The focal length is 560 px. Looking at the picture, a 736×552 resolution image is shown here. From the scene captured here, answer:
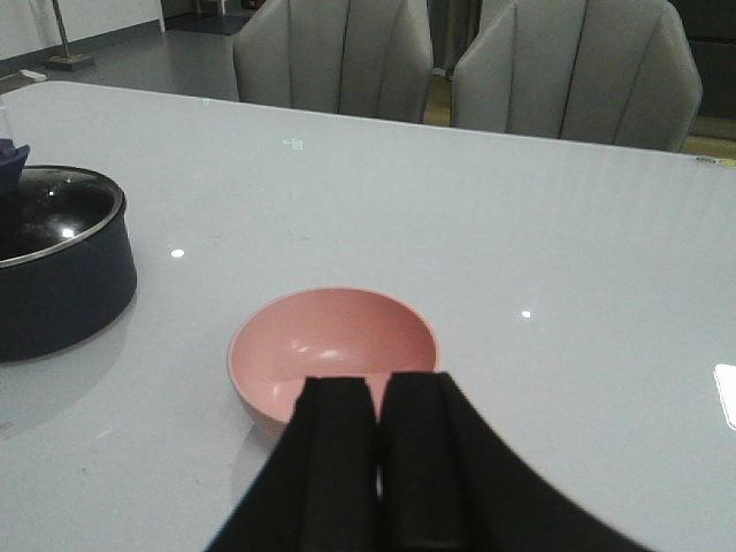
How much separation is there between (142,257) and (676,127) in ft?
3.180

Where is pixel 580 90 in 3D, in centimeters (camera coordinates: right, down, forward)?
(44.8, -35.9, 118.9)

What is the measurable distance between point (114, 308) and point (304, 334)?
0.168 metres

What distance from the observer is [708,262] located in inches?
22.01

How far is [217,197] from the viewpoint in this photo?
66.5 cm

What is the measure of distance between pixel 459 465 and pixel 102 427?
354 millimetres

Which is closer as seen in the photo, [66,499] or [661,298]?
[66,499]

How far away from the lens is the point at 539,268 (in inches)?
21.50

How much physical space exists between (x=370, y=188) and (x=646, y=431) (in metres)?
0.414

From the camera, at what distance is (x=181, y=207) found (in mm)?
641

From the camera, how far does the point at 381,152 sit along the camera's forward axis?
0.789 metres

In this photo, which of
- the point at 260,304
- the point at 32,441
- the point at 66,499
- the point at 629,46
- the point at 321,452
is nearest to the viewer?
the point at 321,452

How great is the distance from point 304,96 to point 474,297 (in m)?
1.019

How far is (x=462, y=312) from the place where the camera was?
485mm

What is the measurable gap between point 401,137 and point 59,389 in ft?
1.914

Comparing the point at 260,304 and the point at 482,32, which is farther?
the point at 482,32

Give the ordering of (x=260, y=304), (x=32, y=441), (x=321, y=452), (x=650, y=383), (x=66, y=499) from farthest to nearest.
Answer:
(x=260, y=304)
(x=650, y=383)
(x=32, y=441)
(x=66, y=499)
(x=321, y=452)

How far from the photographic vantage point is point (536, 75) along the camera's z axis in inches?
47.12

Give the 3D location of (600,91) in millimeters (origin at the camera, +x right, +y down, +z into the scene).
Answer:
(481, -348, 1164)

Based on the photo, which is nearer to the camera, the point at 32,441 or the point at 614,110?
the point at 32,441

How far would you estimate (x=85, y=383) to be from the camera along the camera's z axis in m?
0.409

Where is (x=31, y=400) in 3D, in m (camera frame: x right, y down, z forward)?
(-0.230, 0.095, 0.394)

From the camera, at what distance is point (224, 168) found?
0.737m
